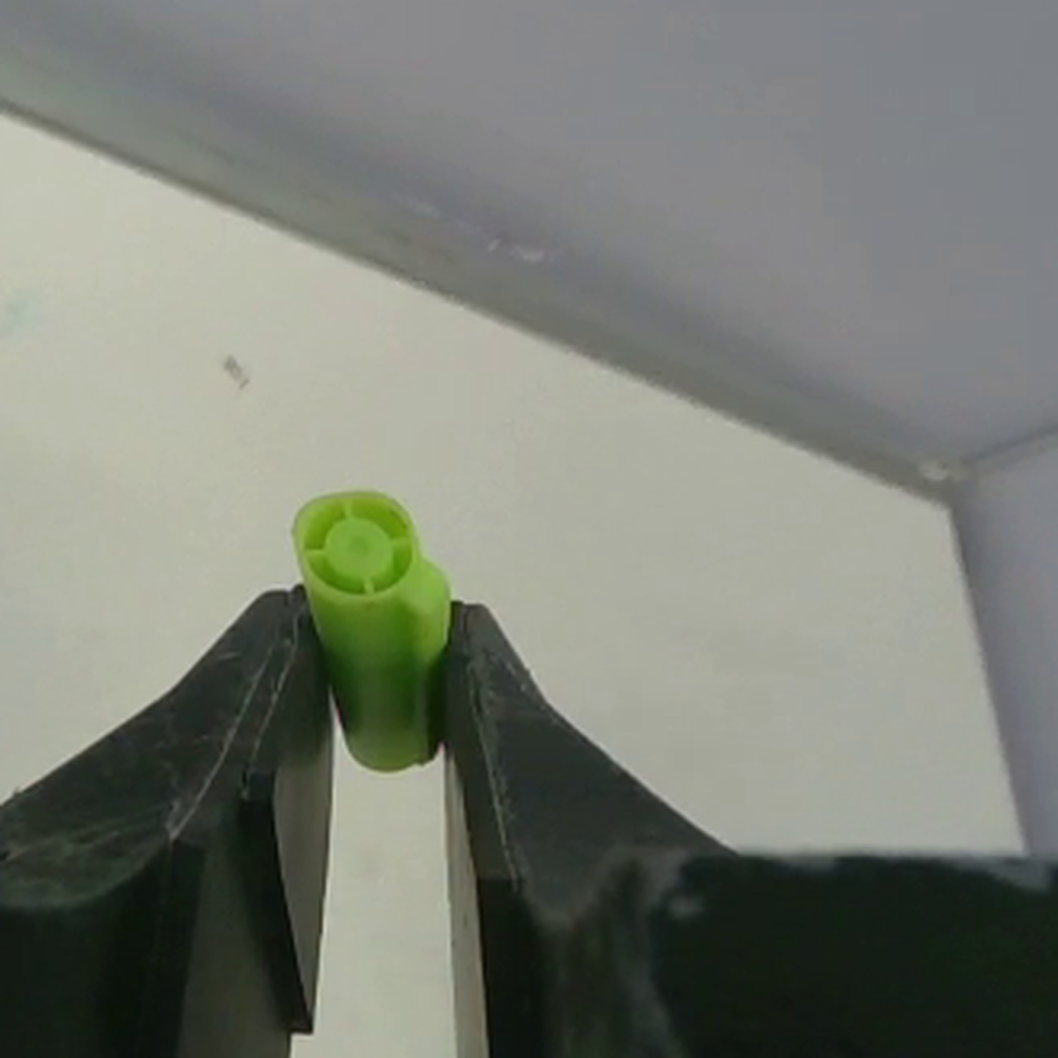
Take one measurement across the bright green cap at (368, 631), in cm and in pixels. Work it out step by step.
Physical span: about 1.3 cm
Edge pixels: (322, 644), (449, 610)
Span in pixels = sqrt((449 - 322)^2 + (644 - 610)^2) = 131 px
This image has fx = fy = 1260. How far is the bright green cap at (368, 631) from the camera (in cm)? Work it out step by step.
Depth = focal length * physical span / span in pixels = 1260 * 1.3 / 131 = 12.5 cm
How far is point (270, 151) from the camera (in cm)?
50.5
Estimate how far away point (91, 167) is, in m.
0.44
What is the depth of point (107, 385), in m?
0.42
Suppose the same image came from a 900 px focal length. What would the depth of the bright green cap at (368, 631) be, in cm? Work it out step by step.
Depth = focal length * physical span / span in pixels = 900 * 1.3 / 131 = 8.9 cm
